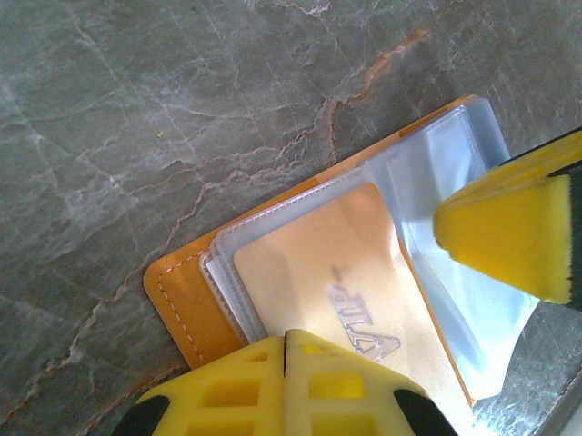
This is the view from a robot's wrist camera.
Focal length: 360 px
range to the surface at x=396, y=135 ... 13.6 centimetres.
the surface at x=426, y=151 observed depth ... 13.8 centimetres.
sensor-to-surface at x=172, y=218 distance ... 9.0 centimetres.
